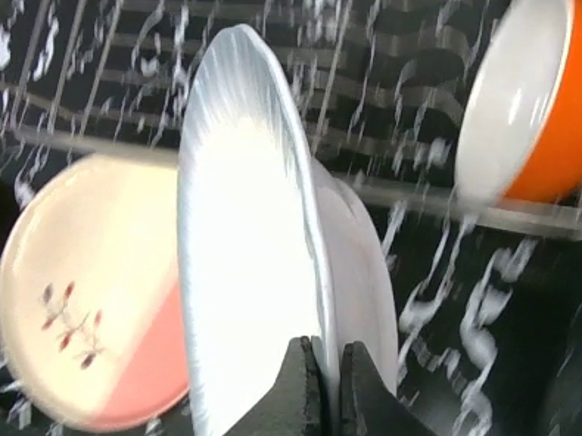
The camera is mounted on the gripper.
Input: Is the surface at (526, 416) nearer the camera than the white plate at (246, 242) is? Reply YES or NO.
Output: NO.
Input: Who's farther from the camera here, the dish rack at (158, 6) or the surface at (245, 338)?
Output: dish rack at (158, 6)
Input: Which object has the greater depth, the surface at (62, 87) or the surface at (442, 296)?
Output: surface at (62, 87)
